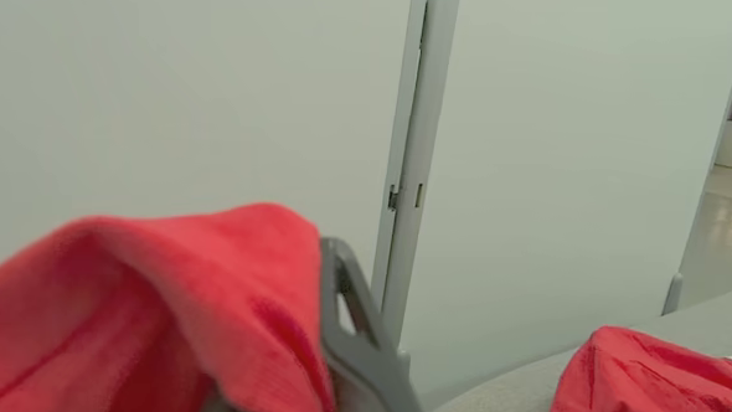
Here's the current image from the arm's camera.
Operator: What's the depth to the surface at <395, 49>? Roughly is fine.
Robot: 77 cm
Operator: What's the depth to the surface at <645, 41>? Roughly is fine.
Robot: 115 cm
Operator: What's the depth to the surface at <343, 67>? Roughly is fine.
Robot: 72 cm
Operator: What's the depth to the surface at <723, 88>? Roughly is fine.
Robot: 142 cm
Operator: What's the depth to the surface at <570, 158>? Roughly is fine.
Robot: 110 cm
